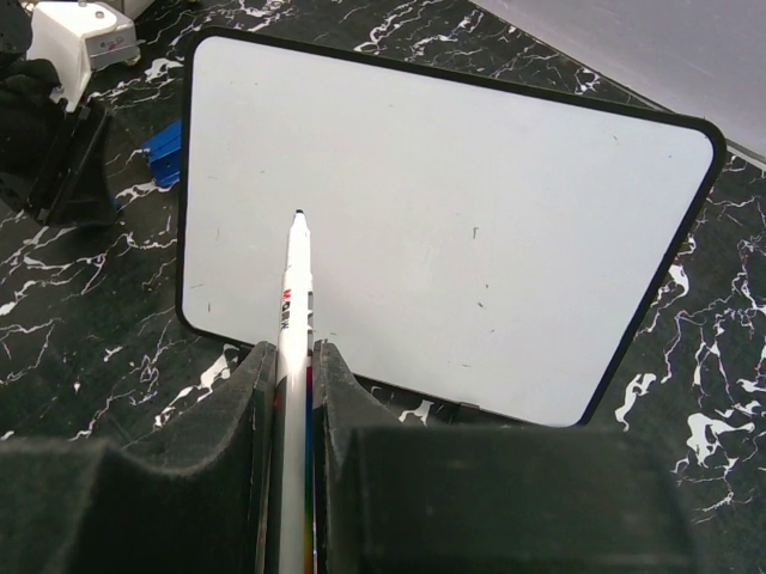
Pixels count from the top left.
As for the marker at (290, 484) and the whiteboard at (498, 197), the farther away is the whiteboard.
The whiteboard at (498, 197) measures 0.203 m across.
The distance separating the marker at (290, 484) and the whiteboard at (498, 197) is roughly 0.231 m.
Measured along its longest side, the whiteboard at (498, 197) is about 0.293 m.
